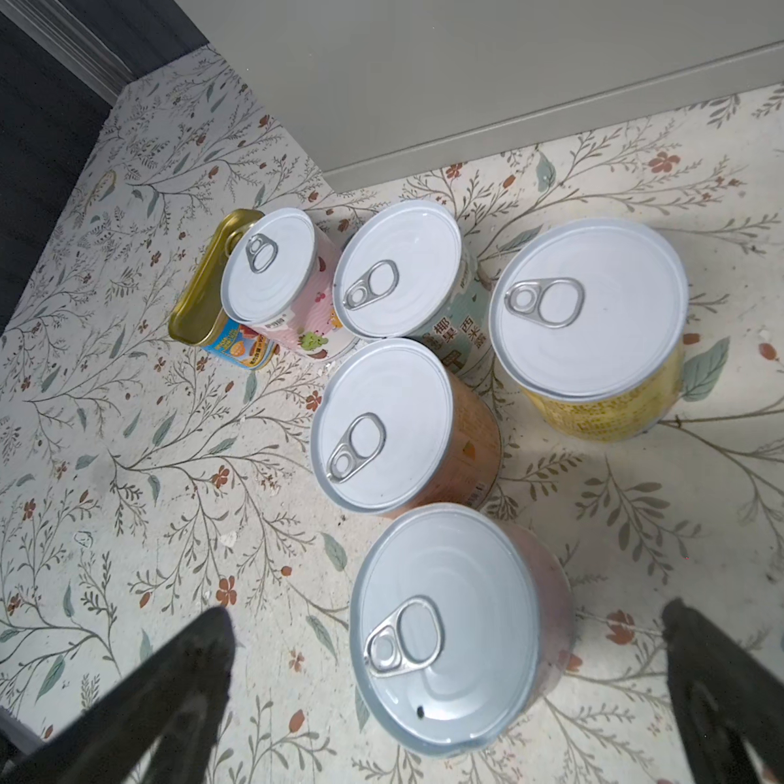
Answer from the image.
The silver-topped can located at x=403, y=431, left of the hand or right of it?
left
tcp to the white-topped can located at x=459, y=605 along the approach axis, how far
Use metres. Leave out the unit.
0.043
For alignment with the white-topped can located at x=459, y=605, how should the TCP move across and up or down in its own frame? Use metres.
right by 0.004 and down by 0.048
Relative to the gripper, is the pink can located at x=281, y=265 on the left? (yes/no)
Yes
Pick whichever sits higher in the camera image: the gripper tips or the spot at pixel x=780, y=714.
The gripper tips
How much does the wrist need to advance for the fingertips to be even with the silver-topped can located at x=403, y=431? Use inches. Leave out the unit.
3.9
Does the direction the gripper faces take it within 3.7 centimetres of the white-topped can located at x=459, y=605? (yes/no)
No
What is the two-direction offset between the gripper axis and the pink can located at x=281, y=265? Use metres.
left by 0.099 and up by 0.026
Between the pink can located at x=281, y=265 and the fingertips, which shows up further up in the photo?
The pink can located at x=281, y=265
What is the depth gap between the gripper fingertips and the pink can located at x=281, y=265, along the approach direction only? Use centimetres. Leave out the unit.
20.5
